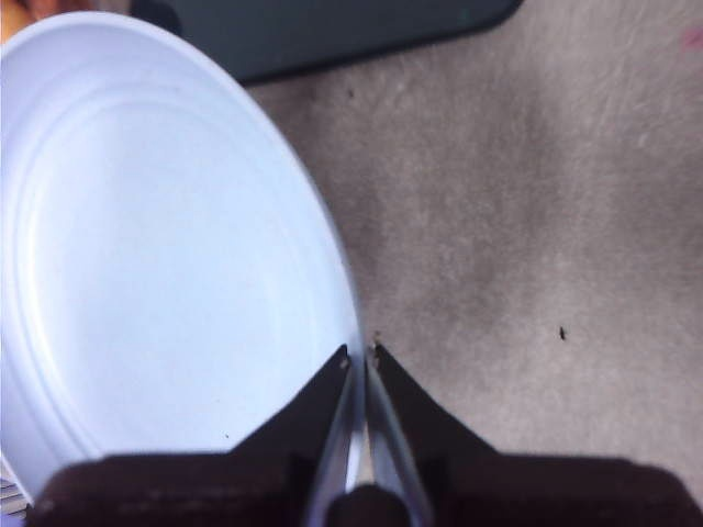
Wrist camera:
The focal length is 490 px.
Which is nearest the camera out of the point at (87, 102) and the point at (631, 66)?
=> The point at (87, 102).
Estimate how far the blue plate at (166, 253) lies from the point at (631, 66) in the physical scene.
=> Approximately 8.3 in.
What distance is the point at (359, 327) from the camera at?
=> Approximately 4.9 in.
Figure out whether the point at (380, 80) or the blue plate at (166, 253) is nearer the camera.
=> The blue plate at (166, 253).
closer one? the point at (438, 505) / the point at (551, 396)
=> The point at (438, 505).
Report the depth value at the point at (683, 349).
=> Approximately 8.0 in.
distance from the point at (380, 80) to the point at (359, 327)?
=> Approximately 7.6 in.
